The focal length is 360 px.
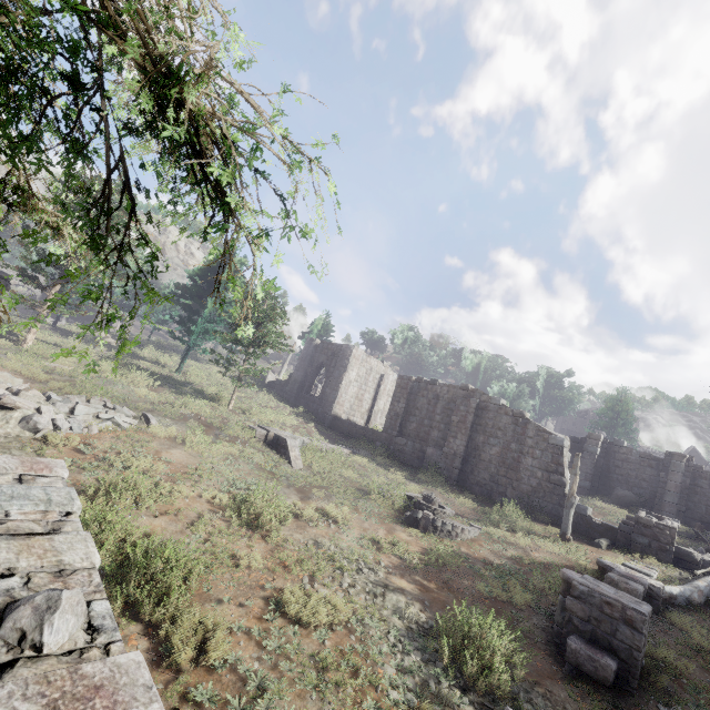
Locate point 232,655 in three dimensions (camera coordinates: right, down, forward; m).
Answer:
(-1.93, 4.72, 5.58)

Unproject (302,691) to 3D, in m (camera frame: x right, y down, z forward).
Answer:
(-0.80, 5.11, 5.39)

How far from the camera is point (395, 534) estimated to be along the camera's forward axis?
1198 cm

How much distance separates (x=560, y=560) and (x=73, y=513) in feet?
47.4

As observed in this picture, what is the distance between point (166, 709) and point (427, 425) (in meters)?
20.1

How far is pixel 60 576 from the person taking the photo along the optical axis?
2781mm

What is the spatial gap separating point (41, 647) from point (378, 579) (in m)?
8.32

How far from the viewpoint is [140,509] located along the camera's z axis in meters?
8.31

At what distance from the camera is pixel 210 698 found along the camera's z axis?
4828mm

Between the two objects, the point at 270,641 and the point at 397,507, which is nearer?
the point at 270,641

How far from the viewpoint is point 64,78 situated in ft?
4.32

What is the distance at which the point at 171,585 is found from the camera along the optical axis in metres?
6.34

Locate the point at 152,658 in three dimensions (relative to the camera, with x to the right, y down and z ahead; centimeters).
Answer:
(-295, 443, 518)

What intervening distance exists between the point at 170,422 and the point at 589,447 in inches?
1003

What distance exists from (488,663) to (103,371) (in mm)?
20825

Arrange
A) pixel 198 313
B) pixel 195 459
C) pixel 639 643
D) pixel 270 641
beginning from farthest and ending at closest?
1. pixel 198 313
2. pixel 195 459
3. pixel 639 643
4. pixel 270 641

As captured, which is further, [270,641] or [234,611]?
[234,611]

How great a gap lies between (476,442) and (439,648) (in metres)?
15.0

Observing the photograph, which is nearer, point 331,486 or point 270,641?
point 270,641

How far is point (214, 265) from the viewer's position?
2858 cm

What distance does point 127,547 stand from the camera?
6.93 metres

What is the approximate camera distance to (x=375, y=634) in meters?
7.00

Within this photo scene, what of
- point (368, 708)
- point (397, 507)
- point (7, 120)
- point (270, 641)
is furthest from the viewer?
point (397, 507)
